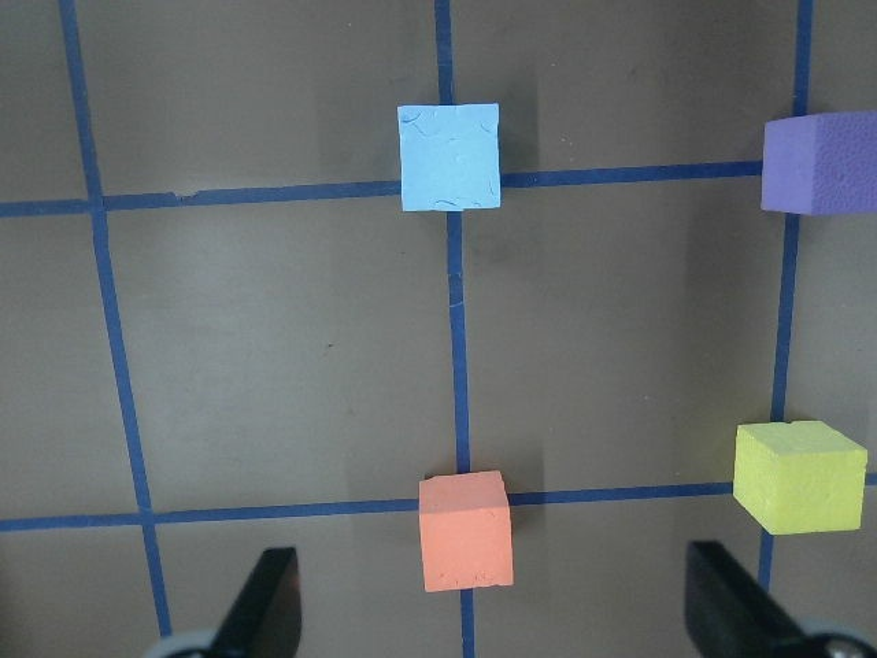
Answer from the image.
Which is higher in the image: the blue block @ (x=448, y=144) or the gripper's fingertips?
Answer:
The blue block @ (x=448, y=144).
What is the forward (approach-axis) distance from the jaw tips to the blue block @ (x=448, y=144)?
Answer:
Approximately 9.1 in.
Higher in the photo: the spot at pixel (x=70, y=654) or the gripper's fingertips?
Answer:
The gripper's fingertips.
